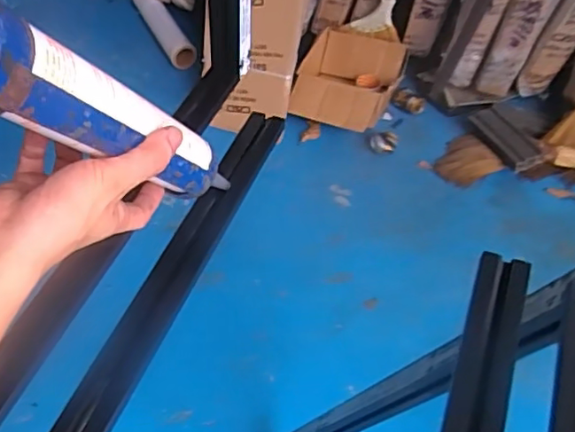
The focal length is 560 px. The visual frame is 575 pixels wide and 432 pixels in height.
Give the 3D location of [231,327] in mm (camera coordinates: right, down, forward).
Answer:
(-142, 282, 1390)

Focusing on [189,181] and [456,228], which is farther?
[456,228]

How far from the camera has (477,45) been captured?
181.5cm

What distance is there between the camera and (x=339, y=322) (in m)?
1.425

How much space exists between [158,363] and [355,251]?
0.633 metres

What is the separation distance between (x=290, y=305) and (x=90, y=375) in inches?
41.36

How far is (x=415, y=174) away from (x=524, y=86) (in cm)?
45.2

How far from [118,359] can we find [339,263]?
1180 millimetres

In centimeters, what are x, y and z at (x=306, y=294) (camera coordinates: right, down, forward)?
(4.5, 20.9, 148.1)

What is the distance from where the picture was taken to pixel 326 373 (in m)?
1.327

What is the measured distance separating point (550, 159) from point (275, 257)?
83.6cm

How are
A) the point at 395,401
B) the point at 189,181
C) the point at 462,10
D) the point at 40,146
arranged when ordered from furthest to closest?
1. the point at 462,10
2. the point at 395,401
3. the point at 189,181
4. the point at 40,146

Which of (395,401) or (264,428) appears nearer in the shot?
(395,401)

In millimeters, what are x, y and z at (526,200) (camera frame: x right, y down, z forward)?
(649, -33, 1693)

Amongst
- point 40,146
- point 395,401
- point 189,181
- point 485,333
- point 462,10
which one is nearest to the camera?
point 40,146

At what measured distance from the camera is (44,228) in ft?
0.988

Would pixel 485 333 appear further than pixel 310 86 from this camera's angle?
No

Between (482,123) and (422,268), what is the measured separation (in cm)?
54.6

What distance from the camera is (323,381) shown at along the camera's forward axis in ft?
4.296

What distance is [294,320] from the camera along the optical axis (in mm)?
1422

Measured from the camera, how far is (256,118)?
1.959ft

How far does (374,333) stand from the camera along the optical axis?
1397 mm

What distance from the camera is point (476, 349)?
467mm
